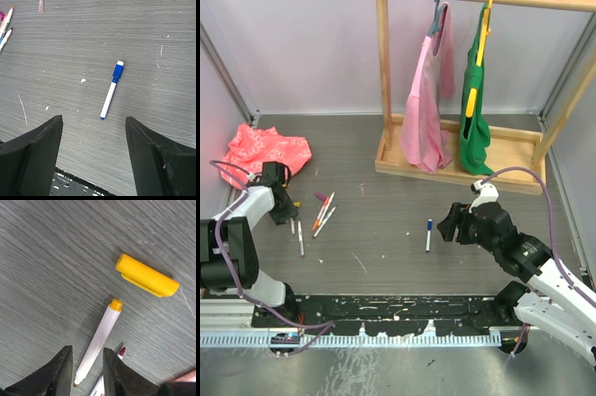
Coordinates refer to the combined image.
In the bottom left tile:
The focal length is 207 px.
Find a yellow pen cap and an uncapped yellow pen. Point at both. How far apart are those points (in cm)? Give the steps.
Yellow pen cap: at (147, 275), depth ≈ 13.0 cm
Uncapped yellow pen: at (97, 339), depth ≈ 15.6 cm
Difference in the image plane ≈ 5.2 cm
Depth difference = 15.6 − 13.0 = 2.6 cm
Distance = √(difference in the image plane² + depth difference²) = √(5.2² + 2.6²) = 5.8 cm
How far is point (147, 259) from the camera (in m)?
0.13
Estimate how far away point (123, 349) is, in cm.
16.2
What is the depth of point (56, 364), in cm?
10.6
